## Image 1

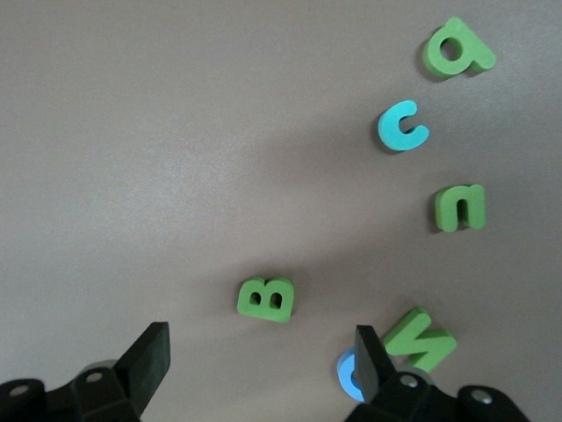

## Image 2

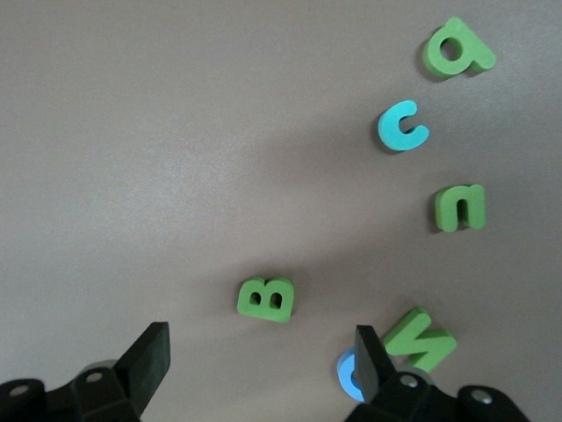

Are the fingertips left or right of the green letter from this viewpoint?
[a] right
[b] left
b
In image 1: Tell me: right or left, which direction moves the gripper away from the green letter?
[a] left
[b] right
a
